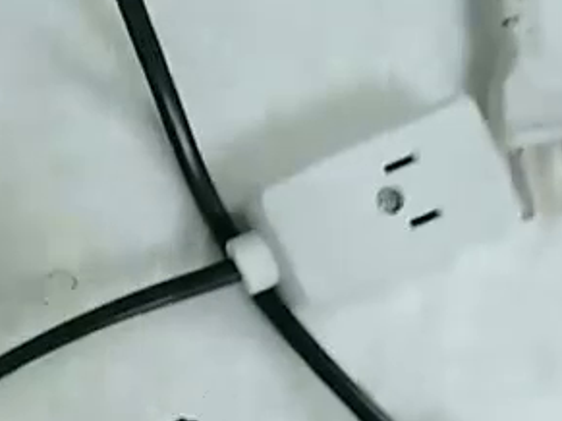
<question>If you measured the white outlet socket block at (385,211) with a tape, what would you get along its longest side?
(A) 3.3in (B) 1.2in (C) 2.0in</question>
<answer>(C)</answer>
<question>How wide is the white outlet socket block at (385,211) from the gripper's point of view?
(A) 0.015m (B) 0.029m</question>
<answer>(B)</answer>
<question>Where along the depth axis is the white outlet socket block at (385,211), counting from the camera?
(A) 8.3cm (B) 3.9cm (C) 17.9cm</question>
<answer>(C)</answer>
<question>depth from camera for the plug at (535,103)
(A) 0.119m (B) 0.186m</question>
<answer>(B)</answer>
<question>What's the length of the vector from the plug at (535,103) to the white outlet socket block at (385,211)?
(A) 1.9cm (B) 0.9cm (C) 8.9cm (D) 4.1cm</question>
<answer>(D)</answer>
